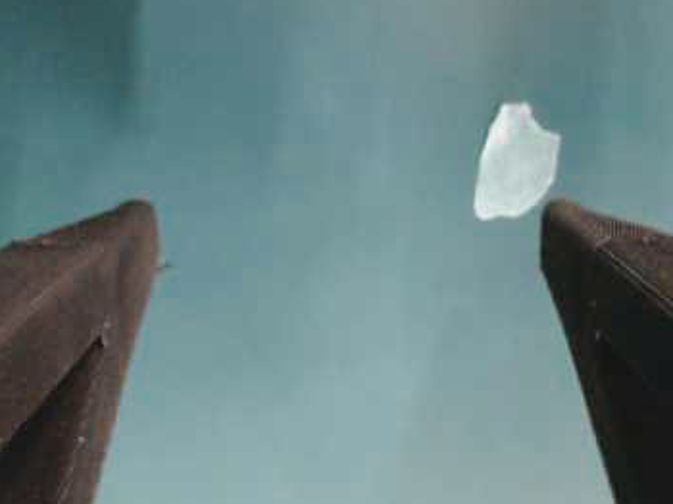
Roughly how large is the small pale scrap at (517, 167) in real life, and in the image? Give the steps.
True size ≈ 1.7 cm
Edges: (511, 216), (526, 105)
Apparent size = √((526 - 511)² + (216 - 105)²) = 112 px
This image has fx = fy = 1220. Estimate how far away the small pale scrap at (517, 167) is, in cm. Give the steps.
Depth = focal length · true size / apparent size = 1220 · 1.7 / 112 = 18.5 cm
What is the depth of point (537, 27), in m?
0.188
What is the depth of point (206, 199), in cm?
18.6
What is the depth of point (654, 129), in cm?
18.8
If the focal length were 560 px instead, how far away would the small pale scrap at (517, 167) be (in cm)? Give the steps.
Depth = focal length · true size / apparent size = 560 · 1.7 / 112 = 8.5 cm
